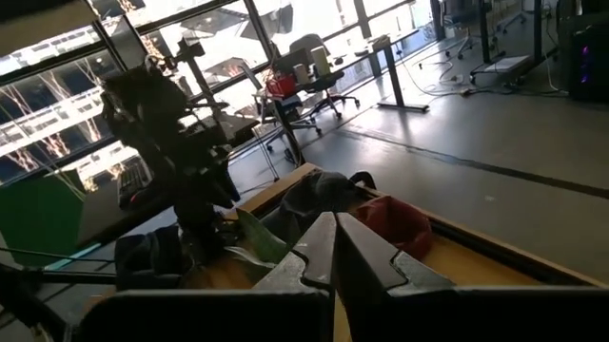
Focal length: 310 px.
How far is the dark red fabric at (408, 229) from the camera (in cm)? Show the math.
Actual size ≈ 15.5 cm
Opposite edges: (368, 201), (431, 245)
Apparent size = √((431 - 368)² + (245 - 201)²) = 77 px
Depth = focal length · actual size / apparent size = 310 · 15.5 / 77 = 62.4 cm
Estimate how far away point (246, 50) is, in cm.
380.2
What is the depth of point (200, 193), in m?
0.485
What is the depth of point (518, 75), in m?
3.006
